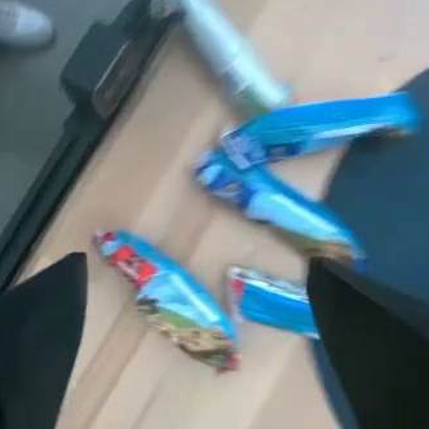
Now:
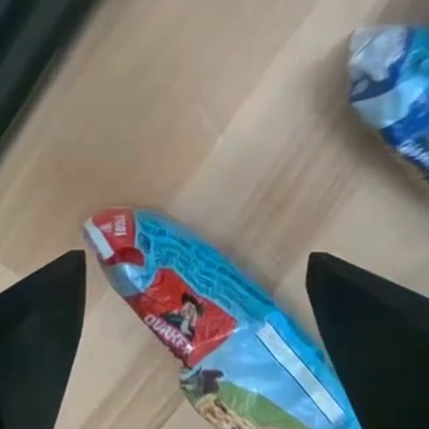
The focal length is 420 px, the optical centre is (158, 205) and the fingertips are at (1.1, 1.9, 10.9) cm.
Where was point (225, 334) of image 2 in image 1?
[155, 274]
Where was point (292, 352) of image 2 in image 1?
[189, 290]
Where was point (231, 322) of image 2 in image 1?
[158, 269]
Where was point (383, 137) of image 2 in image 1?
[208, 188]
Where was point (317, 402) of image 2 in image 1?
[202, 312]
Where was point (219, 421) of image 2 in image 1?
[159, 326]
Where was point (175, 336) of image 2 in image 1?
[134, 275]
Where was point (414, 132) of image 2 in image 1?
[219, 185]
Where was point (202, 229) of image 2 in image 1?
[148, 237]
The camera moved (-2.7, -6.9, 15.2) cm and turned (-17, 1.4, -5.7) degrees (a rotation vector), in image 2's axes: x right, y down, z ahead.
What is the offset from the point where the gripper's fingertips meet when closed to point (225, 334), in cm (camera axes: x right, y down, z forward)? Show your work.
Same point in image 1: (155, 274)
Lens distortion: small
Without the rotation = (155, 274) rotated by (17, -1.4, 5.7) degrees = (144, 147)
Disparity in y = 147 - 334 = -187 px
Pixels from centre = 147 - 205 = -58 px
Depth = (focal length * move down - pixels from centre * move ahead) / disparity = (420 * (-6.9) - (-58) * 15.2) / (-187) = (-2898 - (-881.6)) / (-187) = -2016.4 / (-187) = 10.8 cm
Right of the camera = (x - centre x) * depth / focal length = (225 - 158) * 10.8 / 420 = 1.7 cm
Down from the camera = (y - centre y) * depth / focal length = (334 - 205) * 10.8 / 420 = 3.3 cm
From the fingertips = (right, down, depth) - fingertips = (1.7, 3.3, 10.8) - (1.1, 1.9, 10.9) = (0.6, 1.4, -0.1) cm
Between the fingers? maybe
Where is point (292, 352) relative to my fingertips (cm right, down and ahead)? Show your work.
Same point in image 1: (189, 290)
Lens distortion: small
Without the rotation = (189, 290) rotated by (17, -1.4, 5.7) degrees = (176, 166)
Disparity in y = 166 - 352 = -186 px
Pixels from centre = 166 - 205 = -39 px
Depth = (focal length * move down - pixels from centre * move ahead) / disparity = (420 * (-6.9) - (-39) * 15.2) / (-186) = (-2898 - (-592.8)) / (-186) = -2305.2 / (-186) = 12.4 cm
Right of the camera = (x - centre x) * depth / focal length = (292 - 158) * 12.4 / 420 = 4.0 cm
Down from the camera = (y - centre y) * depth / focal length = (352 - 205) * 12.4 / 420 = 4.3 cm
From the fingertips = (right, down, depth) - fingertips = (4.0, 4.3, 12.4) - (1.1, 1.9, 10.9) = (2.9, 2.4, 1.5) cm
Between the fingers? no
